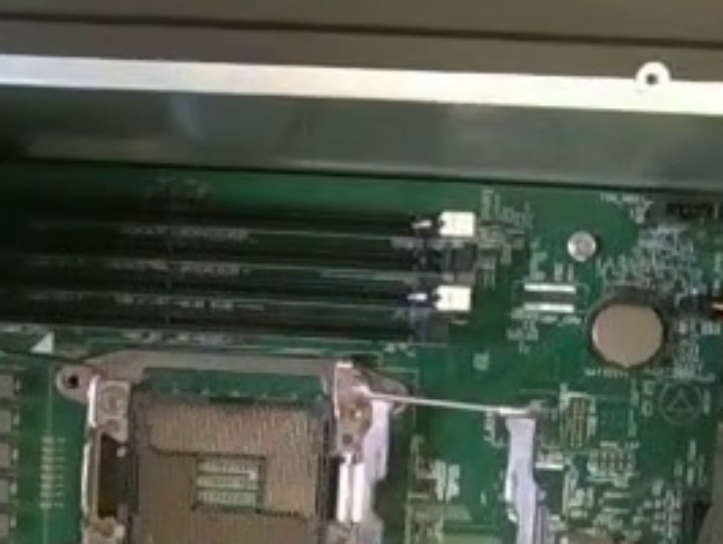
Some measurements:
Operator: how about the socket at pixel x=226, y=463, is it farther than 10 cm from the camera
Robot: yes
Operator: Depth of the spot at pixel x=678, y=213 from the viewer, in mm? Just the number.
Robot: 336
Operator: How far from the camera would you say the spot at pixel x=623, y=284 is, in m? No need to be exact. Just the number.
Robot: 0.33
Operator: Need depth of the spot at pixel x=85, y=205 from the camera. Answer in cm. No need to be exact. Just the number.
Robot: 31
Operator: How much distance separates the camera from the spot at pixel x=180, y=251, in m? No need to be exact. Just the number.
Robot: 0.31
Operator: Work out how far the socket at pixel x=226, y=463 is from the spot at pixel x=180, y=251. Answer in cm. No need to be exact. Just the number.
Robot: 6
